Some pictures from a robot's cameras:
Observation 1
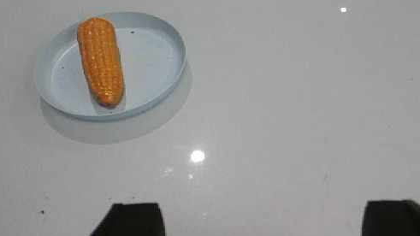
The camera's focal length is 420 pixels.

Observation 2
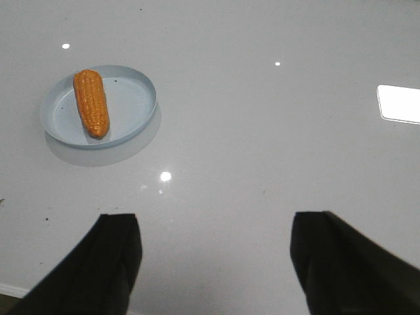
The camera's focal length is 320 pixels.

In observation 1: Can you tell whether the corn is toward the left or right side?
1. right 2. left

2. left

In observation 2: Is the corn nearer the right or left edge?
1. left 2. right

1. left

